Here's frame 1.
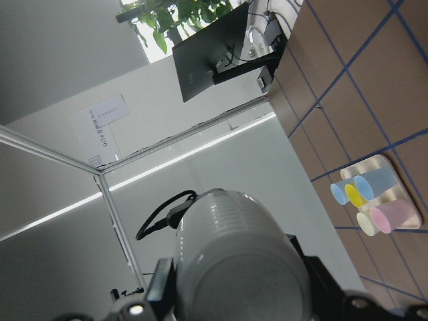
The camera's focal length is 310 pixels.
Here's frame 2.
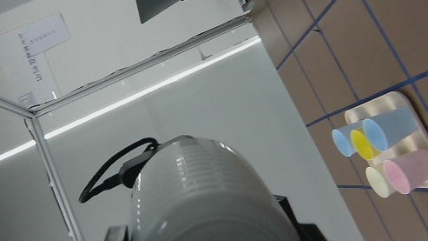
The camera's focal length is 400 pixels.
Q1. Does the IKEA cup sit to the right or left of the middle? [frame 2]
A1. right

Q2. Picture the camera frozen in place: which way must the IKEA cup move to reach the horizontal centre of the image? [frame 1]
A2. left

